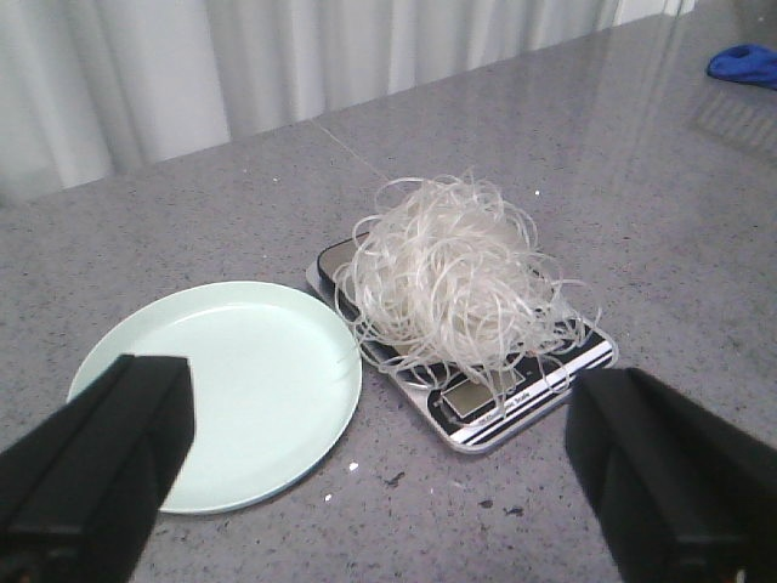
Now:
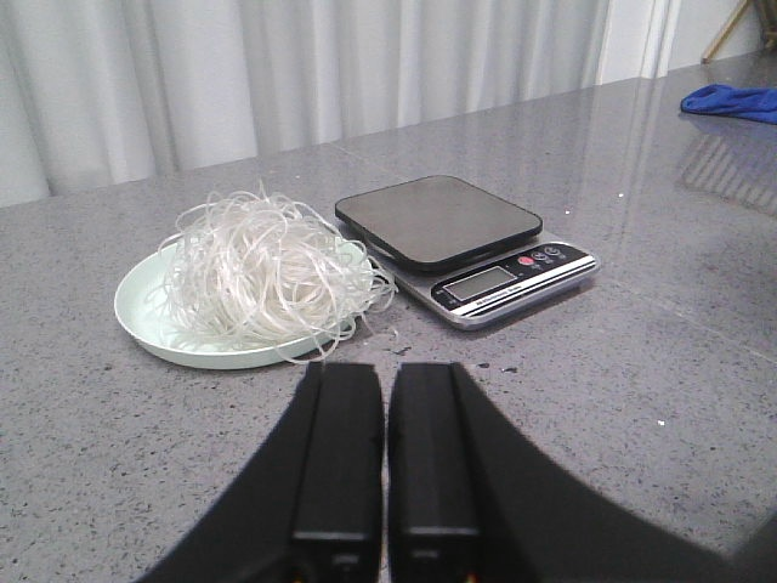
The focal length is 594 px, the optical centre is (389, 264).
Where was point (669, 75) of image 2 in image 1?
[696, 11]
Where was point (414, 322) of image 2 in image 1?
[408, 431]
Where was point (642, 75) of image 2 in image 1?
[666, 12]
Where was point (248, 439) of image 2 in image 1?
out of view
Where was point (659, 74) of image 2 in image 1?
[685, 10]
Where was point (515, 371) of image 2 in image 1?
[521, 513]
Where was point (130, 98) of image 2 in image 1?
[75, 92]
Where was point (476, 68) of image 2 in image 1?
[480, 19]
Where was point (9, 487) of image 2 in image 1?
out of view
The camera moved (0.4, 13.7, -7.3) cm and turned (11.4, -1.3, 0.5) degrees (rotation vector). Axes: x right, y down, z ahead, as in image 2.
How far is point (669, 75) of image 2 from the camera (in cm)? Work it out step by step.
In image 1: (696, 11)
Lens distortion: small
With the camera's turn undone = (696, 11) rotated by (-11.4, 1.3, -0.5) degrees = (692, 137)
Disparity in y = 137 - 75 = 62 px
Pixels from centre = 137 - 264 = -127 px
Depth = (focal length × move down - pixels from centre × move ahead) / disparity = (594 × 13.7 - (-127) × (-7.3)) / 62 = (8137.8 - 927.1) / 62 = 7210.7 / 62 = 116.3 cm
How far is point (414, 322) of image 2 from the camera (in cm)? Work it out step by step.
In image 1: (408, 431)
Lens distortion: small
With the camera's turn undone = (408, 431) rotated by (-11.4, 1.3, -0.5) degrees = (426, 568)
Disparity in y = 568 - 322 = 246 px
Pixels from centre = 568 - 264 = 304 px
Depth = (focal length × move down - pixels from centre × move ahead) / disparity = (594 × 13.7 - 304 × (-7.3)) / 246 = (8137.8 - (-2219.2)) / 246 = 10357 / 246 = 42.1 cm
